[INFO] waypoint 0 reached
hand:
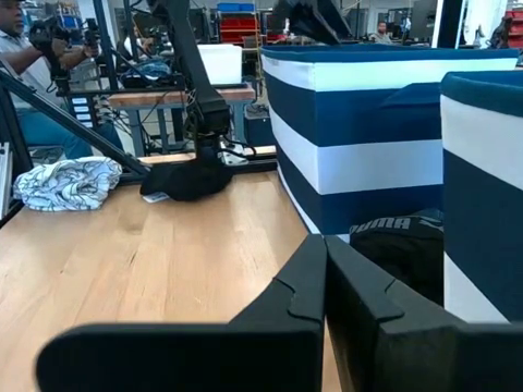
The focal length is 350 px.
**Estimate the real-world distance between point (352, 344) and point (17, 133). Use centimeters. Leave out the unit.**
81.6

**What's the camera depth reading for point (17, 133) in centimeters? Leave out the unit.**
71.0

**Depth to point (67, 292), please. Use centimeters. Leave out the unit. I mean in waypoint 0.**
44.5

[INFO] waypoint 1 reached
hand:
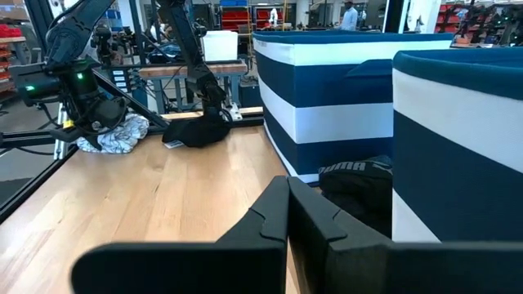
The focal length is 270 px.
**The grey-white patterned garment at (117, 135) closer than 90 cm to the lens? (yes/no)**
Yes

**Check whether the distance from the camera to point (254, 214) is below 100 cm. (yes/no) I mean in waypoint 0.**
Yes

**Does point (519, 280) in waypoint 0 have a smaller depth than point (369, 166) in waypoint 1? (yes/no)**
Yes

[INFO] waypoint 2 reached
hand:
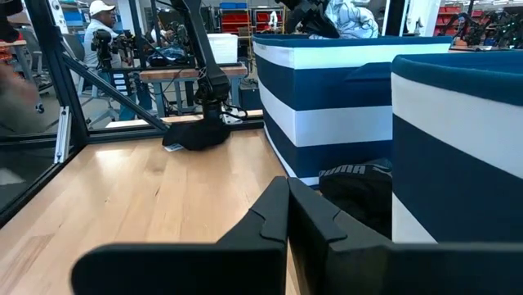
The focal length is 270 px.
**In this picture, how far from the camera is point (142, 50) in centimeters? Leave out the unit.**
218.1

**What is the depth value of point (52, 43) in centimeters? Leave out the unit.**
63.1

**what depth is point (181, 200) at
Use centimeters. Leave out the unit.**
47.3

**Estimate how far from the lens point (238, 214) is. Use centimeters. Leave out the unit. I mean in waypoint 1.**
42.3

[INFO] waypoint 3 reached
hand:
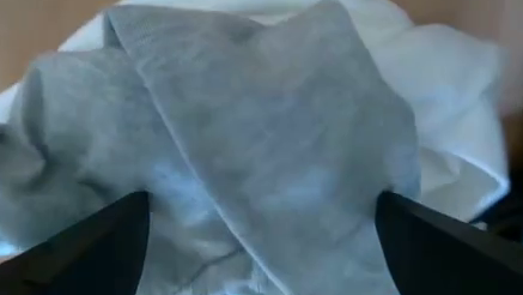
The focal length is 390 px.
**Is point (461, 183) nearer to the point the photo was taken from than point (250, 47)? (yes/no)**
No

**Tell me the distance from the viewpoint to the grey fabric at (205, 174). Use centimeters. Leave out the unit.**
9.3

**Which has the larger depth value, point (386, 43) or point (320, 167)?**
point (386, 43)

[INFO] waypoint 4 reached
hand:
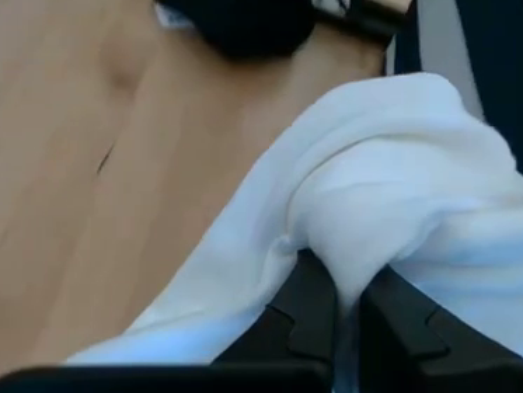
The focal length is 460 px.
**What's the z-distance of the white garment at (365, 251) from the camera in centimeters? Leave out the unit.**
9.1

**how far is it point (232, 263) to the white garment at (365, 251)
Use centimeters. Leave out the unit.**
4.5

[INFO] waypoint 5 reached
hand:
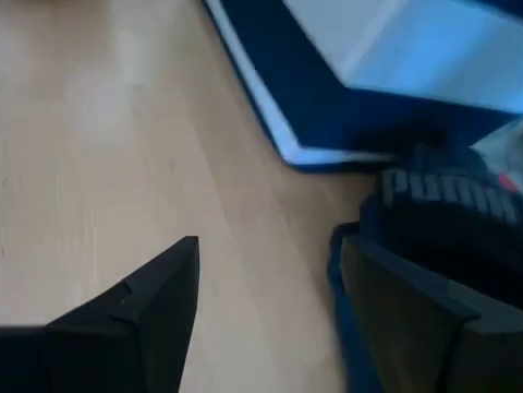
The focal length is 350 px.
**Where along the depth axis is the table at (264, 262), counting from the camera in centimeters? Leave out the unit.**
23.7

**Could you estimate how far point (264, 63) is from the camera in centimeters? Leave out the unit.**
30.7

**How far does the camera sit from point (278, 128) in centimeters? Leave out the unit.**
29.9

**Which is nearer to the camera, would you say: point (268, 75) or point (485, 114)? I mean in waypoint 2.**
point (485, 114)

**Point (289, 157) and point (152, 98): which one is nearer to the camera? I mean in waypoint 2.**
point (289, 157)

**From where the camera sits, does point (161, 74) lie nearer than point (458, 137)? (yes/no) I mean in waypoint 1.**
No

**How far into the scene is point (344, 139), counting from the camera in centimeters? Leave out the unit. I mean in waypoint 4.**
11.8

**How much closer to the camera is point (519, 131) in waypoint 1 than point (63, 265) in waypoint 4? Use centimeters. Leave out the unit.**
22.9

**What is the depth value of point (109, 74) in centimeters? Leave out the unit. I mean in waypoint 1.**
201.5

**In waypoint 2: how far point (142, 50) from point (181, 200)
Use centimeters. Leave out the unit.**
209.9

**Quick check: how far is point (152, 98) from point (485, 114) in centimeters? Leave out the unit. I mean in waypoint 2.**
239.4

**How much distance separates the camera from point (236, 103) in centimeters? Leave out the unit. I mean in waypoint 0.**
208.2

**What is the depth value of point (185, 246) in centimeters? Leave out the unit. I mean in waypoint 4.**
35.4

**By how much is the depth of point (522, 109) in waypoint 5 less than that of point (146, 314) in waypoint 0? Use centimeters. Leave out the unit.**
8.3

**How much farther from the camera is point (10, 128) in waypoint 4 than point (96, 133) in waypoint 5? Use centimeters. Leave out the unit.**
12.5

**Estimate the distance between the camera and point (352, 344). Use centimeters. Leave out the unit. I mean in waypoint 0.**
7.2

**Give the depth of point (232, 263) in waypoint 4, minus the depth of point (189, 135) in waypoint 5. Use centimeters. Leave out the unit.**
-15.4

